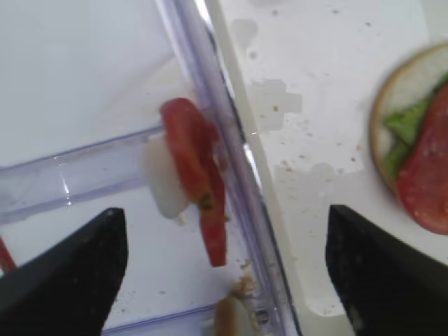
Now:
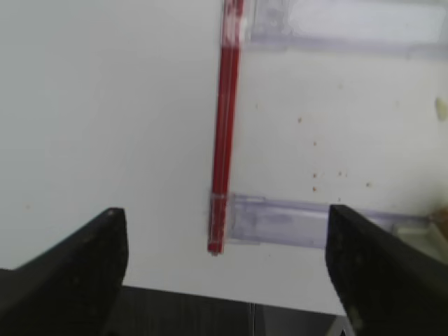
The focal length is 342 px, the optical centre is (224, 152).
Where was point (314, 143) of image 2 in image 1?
hidden
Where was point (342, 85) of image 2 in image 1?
hidden
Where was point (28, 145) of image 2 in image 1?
out of view
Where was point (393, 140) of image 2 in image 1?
[153, 253]
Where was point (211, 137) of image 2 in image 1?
hidden
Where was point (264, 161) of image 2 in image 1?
hidden
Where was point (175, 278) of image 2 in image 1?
out of view
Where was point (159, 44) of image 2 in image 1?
out of view
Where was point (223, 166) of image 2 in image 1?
hidden
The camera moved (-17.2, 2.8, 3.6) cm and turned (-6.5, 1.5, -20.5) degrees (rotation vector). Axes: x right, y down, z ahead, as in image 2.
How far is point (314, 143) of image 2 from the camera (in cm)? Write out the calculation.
Match in image 1: hidden, so can't triangulate
Depth ≈ 21.2 cm
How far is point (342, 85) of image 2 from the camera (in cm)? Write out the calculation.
Match in image 1: hidden, so can't triangulate
Depth ≈ 19.6 cm
